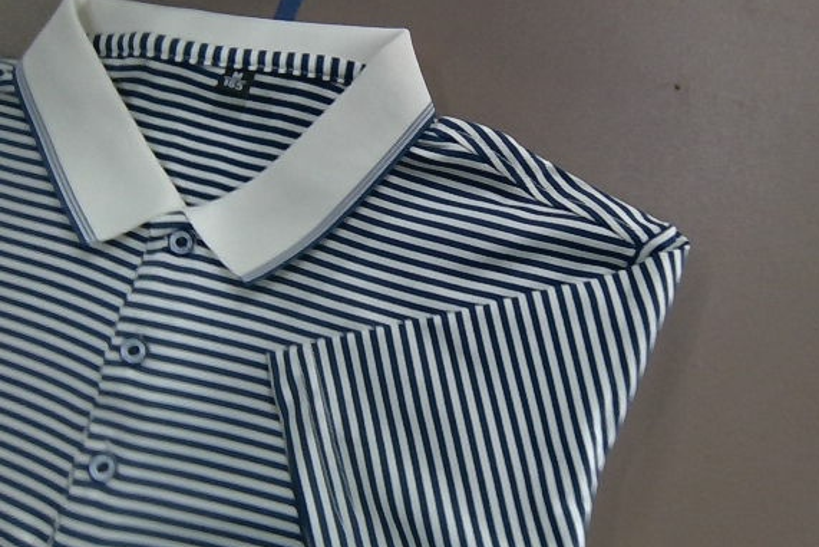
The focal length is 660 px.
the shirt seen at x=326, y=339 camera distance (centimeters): 28.1
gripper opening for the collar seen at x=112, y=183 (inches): 4.2
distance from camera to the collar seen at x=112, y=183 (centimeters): 29.1
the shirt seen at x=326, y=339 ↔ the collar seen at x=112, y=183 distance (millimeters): 118
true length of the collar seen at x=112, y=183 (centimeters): 16.3
